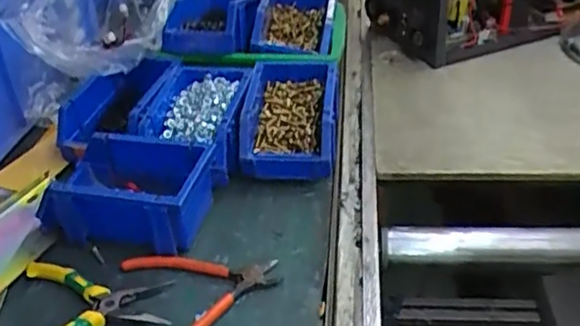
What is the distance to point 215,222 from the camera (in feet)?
2.004

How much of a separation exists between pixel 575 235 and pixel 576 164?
9.1 centimetres

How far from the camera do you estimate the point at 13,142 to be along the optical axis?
2.420 feet

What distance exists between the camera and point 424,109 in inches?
30.88

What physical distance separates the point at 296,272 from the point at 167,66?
1.142 feet

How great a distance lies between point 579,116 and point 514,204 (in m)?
0.135

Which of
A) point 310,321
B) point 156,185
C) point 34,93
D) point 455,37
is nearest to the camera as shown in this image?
point 310,321

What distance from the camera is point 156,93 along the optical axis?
70.9cm

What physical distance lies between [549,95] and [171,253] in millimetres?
502

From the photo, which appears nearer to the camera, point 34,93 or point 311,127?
point 311,127

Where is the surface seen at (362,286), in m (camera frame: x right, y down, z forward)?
(0.068, 0.115, 0.563)

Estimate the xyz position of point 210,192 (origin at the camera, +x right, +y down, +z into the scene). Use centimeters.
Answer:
(-8.2, 3.1, 62.1)

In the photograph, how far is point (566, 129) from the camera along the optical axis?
0.718 metres

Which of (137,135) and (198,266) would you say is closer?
(198,266)

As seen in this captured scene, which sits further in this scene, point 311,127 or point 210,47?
point 210,47

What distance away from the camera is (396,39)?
36.30 inches

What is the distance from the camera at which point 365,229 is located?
24.53 inches

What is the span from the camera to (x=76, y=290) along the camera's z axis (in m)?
0.549

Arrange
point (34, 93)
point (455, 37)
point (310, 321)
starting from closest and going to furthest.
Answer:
1. point (310, 321)
2. point (34, 93)
3. point (455, 37)

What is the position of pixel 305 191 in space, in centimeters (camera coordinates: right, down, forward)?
(1.7, 3.0, 64.5)

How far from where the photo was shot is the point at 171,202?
53.4cm

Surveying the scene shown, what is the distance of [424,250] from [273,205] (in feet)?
0.540

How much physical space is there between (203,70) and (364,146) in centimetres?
21.7
